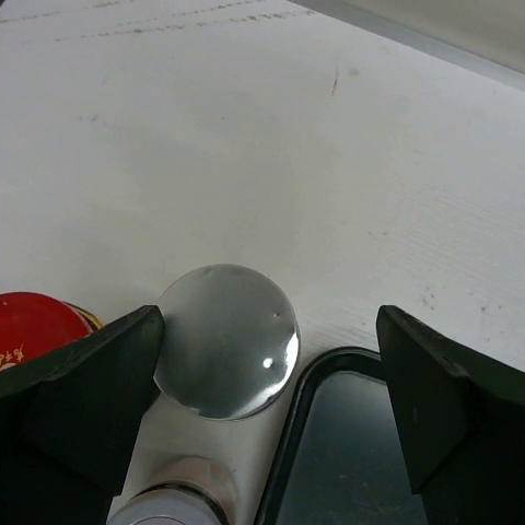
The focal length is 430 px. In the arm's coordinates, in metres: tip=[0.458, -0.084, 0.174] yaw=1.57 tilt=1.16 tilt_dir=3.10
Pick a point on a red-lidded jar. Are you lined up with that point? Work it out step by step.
Red-lidded jar: pixel (9, 328)
Spot straight below the gripper: (267, 319)
Gap right in the picture: about -0.101 m
Gap up in the picture: about -0.002 m
Picture right, in the arm's axes = (cos(yaw), sin(yaw)) = (cos(1.57), sin(1.57)) = (0.001, 1.000)
Picture up, in the arm's axes = (-sin(yaw), cos(yaw)) = (-1.000, 0.001)
Move = gap right * picture right + gap up * picture up = -0.101 * (0.001, 1.000) + (-0.002) * (-1.000, 0.001) = (0.002, -0.101) m
Target = tip + move = (0.458, -0.084) + (0.002, -0.101) = (0.460, -0.185) m
Length of the move = sqrt(0.002^2 + (-0.101)^2) = 0.101 m
Lined up (within 0.02 m)? 0.101 >= 0.02, so no
